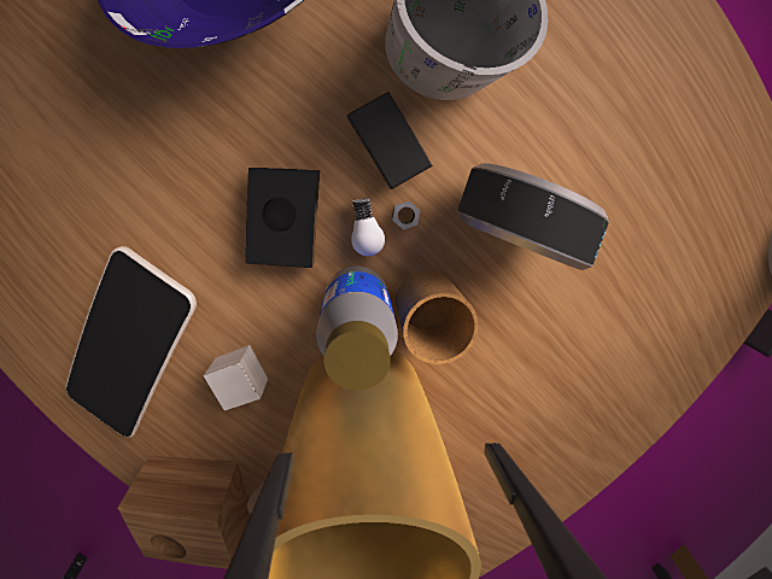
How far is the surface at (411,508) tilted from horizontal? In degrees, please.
90°.
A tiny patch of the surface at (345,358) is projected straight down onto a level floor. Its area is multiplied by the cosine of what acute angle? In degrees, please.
0°.
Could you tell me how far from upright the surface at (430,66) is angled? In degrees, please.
0°.
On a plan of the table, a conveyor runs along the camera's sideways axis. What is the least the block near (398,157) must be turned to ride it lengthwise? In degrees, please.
60°.
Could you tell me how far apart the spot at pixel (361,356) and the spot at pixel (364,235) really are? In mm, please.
87 millimetres.
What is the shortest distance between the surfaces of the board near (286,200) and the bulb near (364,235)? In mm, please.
21 millimetres.
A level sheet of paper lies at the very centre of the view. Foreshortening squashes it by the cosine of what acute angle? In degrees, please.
17°.
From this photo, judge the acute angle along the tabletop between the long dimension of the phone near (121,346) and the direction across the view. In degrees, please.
54°.
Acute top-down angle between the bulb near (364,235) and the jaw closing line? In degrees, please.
81°.
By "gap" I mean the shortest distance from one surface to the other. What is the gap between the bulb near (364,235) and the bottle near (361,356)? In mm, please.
10 millimetres.
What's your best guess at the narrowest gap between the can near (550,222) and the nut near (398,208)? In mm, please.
25 millimetres.
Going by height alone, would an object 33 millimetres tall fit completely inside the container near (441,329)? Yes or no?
Yes.
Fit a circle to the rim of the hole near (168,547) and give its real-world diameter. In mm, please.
31 millimetres.
